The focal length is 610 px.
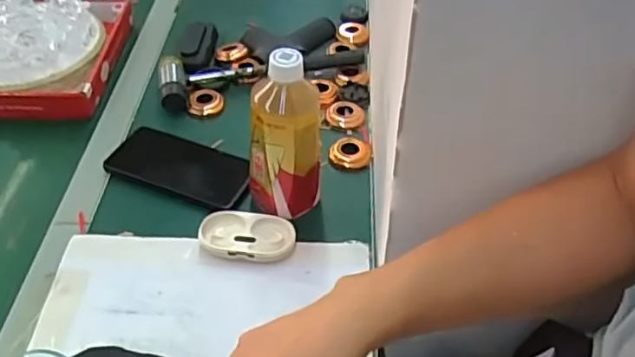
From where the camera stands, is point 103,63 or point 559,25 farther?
point 103,63

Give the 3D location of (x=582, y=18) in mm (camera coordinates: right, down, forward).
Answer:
(161, -97, 370)

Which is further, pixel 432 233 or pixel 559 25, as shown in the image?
pixel 432 233

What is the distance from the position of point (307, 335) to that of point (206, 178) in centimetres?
32.7

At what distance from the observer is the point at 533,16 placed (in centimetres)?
37.2

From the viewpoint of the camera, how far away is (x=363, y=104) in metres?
0.78

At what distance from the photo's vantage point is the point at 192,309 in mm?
572

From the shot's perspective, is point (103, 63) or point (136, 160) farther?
point (103, 63)

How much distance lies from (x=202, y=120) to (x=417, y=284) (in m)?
0.45

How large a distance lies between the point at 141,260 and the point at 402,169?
0.30 metres

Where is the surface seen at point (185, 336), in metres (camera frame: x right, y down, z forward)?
(-0.120, 0.144, 0.553)

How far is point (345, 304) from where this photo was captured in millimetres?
391

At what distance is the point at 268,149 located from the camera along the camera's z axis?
1.901 ft

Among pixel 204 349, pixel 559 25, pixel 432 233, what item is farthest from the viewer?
pixel 204 349

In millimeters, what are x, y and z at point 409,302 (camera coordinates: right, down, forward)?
(57, 78, 382)

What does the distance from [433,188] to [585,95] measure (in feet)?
0.41

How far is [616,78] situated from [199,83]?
53.4 cm

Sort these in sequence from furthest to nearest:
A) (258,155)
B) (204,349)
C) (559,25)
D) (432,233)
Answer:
(258,155), (204,349), (432,233), (559,25)

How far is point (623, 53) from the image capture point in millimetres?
378

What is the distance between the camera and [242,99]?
2.602 feet

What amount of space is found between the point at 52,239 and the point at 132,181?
103mm

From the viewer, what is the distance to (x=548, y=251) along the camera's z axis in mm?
384

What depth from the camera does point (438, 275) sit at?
0.38 meters
